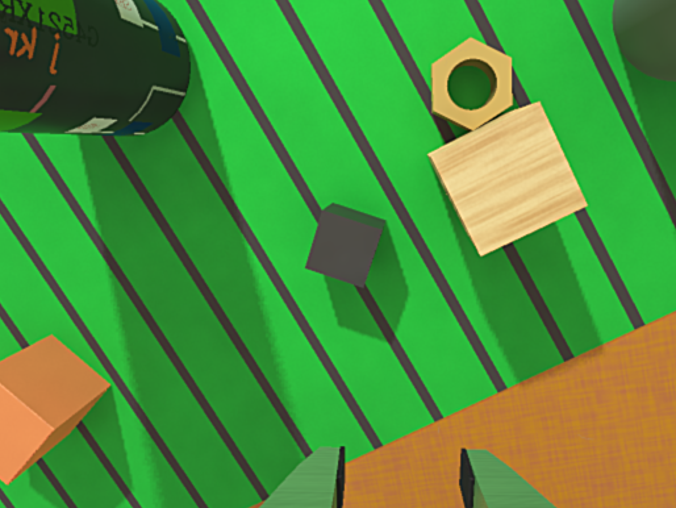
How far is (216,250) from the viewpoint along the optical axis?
0.192 m

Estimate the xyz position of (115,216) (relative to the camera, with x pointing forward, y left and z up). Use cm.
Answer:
(19.6, 8.9, 1.5)

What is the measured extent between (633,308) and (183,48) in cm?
19.0

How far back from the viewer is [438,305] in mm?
183

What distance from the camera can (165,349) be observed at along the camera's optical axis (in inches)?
8.10

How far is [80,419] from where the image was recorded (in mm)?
218

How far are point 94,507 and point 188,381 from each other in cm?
8.2

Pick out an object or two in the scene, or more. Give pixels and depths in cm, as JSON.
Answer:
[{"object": "can", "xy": [53, 38], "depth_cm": 11.0}, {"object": "cube", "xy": [24, 407], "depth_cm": 18.2}, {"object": "block", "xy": [345, 244], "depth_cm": 16.1}, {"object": "nut", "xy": [484, 62], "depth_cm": 14.9}]

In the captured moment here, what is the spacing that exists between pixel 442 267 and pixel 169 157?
4.51 inches

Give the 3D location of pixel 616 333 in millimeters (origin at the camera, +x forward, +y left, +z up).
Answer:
(174, -106, -30)

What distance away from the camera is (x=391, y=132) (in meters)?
0.170

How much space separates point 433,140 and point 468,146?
0.149 feet

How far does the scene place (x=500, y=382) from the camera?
186 millimetres

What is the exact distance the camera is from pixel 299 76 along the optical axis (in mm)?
171

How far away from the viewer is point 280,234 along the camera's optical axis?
18.6cm
